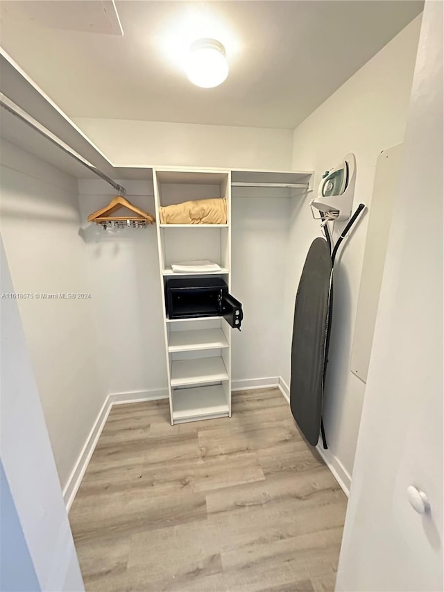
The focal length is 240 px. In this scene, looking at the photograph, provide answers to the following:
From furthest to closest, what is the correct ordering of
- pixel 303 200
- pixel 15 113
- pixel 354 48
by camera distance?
pixel 303 200
pixel 354 48
pixel 15 113

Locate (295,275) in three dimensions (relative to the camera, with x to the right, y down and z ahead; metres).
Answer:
(0.66, -0.19, 2.21)

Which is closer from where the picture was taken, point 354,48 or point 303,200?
point 354,48

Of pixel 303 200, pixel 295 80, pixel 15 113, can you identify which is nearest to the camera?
pixel 15 113

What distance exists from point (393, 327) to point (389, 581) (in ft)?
2.41

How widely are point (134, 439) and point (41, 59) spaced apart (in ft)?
8.16

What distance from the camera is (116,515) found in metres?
1.47

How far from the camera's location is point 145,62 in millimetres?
1232

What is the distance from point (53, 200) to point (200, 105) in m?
1.16

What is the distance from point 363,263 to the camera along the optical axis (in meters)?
1.36

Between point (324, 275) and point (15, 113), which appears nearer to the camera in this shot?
point (15, 113)

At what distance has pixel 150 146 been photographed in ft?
6.32

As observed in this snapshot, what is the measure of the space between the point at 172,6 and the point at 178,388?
2582mm

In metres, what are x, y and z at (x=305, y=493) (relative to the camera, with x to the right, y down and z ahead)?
(0.54, 1.28, 1.58)

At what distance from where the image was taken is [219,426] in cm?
213

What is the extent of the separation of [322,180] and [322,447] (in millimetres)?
1884

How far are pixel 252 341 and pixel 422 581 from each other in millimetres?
1954

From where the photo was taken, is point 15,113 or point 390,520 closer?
point 390,520

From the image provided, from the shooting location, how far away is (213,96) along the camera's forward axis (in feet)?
5.04

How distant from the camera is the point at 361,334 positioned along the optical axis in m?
1.38

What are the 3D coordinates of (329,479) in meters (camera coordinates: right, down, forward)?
(0.74, 1.26, 1.67)

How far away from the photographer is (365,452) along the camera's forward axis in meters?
0.80

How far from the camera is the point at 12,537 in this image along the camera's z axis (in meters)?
0.57
